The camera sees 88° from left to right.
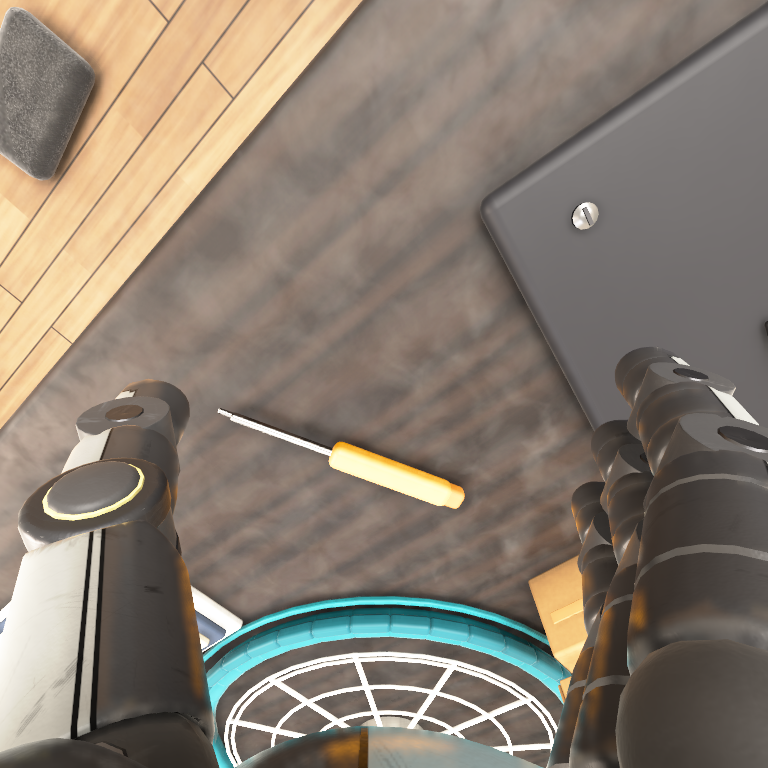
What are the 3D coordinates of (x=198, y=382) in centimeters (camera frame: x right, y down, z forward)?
(-17.7, -0.1, 37.9)

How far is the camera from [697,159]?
27.0 centimetres

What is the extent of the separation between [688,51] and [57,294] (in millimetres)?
1395

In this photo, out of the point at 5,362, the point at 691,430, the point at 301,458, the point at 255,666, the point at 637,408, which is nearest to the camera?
the point at 691,430

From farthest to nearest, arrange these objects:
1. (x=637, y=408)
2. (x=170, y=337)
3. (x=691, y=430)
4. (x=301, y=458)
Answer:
(x=301, y=458) > (x=170, y=337) > (x=637, y=408) > (x=691, y=430)

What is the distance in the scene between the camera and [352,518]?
44.3cm

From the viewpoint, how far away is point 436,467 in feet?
1.348

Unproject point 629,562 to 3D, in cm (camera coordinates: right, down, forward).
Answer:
(6.0, 4.4, 9.7)

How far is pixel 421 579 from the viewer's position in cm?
47.9

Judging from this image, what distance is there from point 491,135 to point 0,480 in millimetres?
596

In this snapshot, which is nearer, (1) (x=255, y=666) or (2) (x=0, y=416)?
(1) (x=255, y=666)

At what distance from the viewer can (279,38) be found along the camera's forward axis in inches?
33.64

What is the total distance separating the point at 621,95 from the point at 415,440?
31.5 cm

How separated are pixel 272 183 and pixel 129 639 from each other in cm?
31.5

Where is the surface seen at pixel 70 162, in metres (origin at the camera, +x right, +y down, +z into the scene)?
(-0.766, -0.541, 0.966)

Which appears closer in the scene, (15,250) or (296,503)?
(296,503)

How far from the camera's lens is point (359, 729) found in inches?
1.41

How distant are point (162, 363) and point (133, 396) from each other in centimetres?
26.2

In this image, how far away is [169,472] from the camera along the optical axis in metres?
0.114

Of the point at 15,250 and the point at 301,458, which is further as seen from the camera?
the point at 15,250

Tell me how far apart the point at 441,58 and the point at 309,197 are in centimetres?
13.0

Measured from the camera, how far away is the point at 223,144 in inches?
37.02

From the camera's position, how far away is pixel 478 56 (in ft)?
0.884
